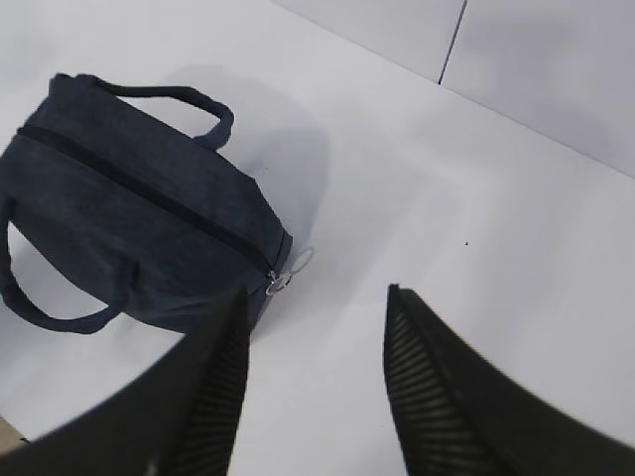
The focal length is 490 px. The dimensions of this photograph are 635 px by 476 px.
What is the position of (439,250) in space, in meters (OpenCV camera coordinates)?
(0.135, 0.035, 0.553)

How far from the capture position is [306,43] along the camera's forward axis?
2.280ft

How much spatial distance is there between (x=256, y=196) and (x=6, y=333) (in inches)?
13.06

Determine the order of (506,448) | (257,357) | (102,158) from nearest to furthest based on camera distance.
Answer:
(506,448) → (102,158) → (257,357)

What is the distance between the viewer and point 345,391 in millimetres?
489

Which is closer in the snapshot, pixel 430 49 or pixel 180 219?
pixel 180 219

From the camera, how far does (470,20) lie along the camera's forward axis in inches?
21.41

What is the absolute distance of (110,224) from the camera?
35.8 centimetres

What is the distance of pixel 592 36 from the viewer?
476 mm

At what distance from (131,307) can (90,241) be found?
0.245ft

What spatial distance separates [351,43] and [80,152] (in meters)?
0.440

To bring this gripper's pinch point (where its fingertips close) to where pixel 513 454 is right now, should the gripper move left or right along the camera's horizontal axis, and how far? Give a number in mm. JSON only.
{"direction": "right", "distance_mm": 24}

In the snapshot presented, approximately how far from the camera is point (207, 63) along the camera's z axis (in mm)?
683

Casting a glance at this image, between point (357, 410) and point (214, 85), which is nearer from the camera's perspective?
point (357, 410)

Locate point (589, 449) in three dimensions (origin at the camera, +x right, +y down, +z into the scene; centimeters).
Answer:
(3.3, 2.8, 6.0)

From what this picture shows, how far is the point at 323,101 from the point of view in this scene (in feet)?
2.130

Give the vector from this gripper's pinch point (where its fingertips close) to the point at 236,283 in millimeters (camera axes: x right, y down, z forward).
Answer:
(-67, 27, 280)

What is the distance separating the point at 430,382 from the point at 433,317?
2.0cm

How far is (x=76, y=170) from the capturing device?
0.362 m

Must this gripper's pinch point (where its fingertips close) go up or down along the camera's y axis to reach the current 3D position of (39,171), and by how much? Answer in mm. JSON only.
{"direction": "up", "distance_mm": 61}

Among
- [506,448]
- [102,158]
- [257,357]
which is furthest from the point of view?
[257,357]

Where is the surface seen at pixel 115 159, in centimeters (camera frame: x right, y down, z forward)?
(-15.4, -4.6, 36.8)

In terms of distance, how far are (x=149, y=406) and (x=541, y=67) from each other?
1.883 feet

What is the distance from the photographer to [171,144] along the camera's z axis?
14.93 inches

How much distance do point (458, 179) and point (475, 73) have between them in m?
0.134

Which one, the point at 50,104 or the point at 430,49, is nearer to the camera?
the point at 50,104

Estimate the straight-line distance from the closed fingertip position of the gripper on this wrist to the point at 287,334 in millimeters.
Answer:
406
